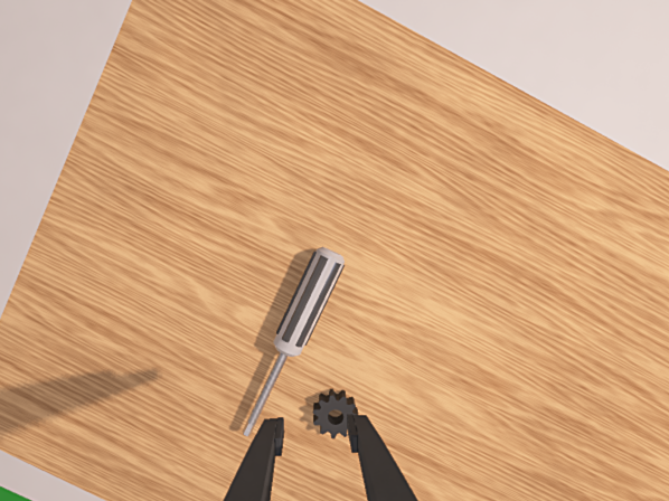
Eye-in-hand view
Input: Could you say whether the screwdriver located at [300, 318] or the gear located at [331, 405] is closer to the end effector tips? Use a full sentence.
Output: Of the two candidates, the screwdriver located at [300, 318] and the gear located at [331, 405], the one nearest the TCP is the screwdriver.
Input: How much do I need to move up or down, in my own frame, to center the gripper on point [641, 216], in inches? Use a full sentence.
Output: Viewed through the wrist-mounted camera, point [641, 216] is displaced vertically from the gripper's boresight by 3.2 in up.
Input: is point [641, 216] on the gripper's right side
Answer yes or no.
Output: yes
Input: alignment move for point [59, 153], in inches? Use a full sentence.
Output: Aiming the tool tip at point [59, 153] without moving forward requires 7.1 in left and 5.0 in up.
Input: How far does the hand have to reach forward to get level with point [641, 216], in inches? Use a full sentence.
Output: The remaining forward travel before the fingers are even with point [641, 216] is 4.8 in.
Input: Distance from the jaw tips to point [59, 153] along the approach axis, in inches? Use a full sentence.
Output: In the gripper's forward direction, the gap from the tips to point [59, 153] measures 5.4 in.
